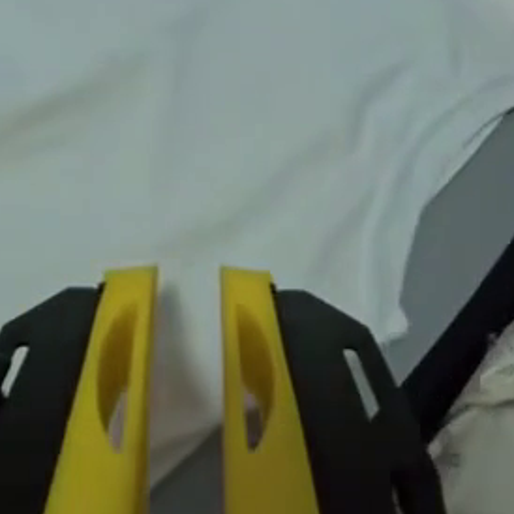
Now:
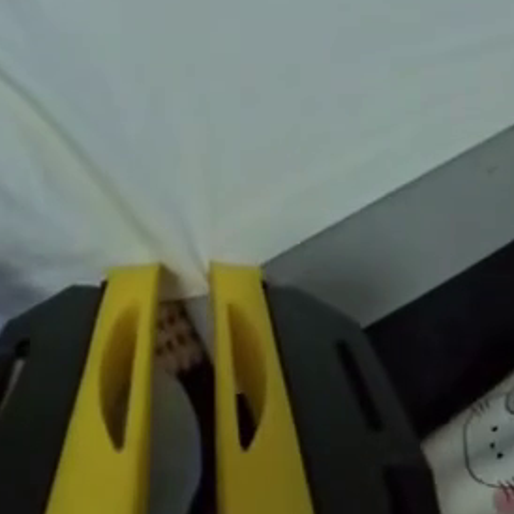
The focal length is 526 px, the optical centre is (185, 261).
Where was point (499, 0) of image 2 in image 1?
[299, 206]
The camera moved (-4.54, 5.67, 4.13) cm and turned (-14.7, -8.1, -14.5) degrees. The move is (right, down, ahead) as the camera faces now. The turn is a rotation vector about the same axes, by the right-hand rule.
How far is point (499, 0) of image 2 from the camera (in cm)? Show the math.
In image 1: (299, 206)
Lens distortion: too large to triangulate
Depth by eye ≈ 23.2 cm
